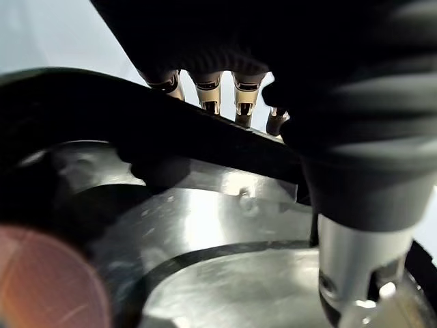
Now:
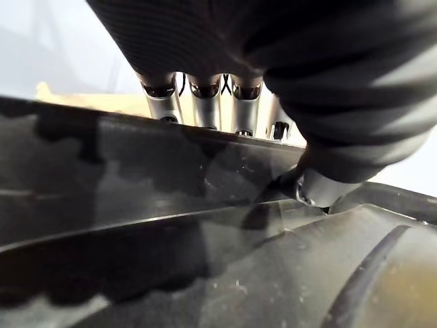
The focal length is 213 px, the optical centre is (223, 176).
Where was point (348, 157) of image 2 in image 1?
on the gripper
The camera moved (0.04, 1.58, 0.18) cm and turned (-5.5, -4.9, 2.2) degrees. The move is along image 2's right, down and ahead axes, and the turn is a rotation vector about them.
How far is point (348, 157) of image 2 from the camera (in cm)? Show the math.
Same point in image 1: it moves with the camera, so can't triangulate
Depth ≈ 8.0 cm
